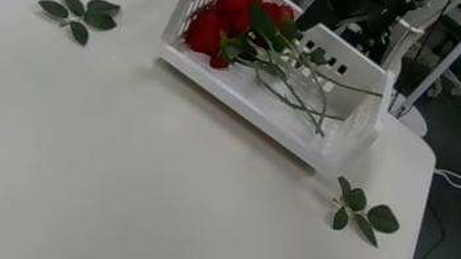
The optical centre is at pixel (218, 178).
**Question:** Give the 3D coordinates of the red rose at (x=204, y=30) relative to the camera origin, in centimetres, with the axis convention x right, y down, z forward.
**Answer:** (-2.3, -24.4, 84.7)

